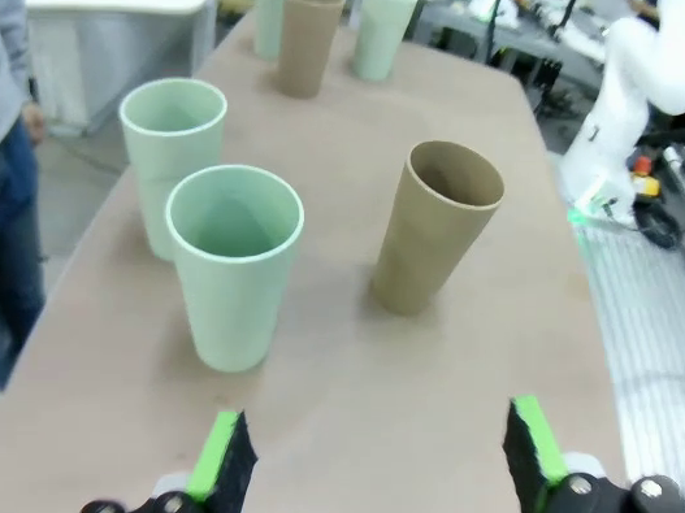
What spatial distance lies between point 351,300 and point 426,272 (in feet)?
0.306

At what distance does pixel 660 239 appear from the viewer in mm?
938

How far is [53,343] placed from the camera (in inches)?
14.35

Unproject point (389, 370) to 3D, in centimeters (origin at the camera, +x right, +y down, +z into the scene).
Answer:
(4.3, 10.5, 42.3)

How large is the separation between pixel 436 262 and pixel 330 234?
159mm

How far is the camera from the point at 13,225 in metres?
0.680

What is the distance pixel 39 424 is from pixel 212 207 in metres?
0.232

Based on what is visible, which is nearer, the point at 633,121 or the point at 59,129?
the point at 633,121

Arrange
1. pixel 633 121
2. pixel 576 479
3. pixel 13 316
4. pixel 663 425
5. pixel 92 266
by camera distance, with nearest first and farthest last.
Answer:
pixel 576 479 → pixel 92 266 → pixel 663 425 → pixel 633 121 → pixel 13 316

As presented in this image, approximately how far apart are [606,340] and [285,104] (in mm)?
641

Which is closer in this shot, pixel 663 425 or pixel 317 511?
pixel 317 511

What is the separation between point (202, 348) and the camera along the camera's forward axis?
36.8cm

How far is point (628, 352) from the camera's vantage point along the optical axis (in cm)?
68.9

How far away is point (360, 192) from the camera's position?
1.903 feet

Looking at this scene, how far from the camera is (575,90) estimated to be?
339.6 centimetres

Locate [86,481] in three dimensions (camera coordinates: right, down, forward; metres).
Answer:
(-0.197, 0.172, 0.296)

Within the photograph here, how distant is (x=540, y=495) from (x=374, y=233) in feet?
1.487

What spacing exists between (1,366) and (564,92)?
3.782 m

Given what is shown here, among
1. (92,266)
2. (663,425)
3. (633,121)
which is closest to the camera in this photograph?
(92,266)

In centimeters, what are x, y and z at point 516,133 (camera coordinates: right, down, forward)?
(30.7, -21.8, 77.5)

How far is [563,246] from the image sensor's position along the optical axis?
0.600 m

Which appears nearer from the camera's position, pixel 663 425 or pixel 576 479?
pixel 576 479

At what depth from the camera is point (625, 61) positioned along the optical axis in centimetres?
71.1
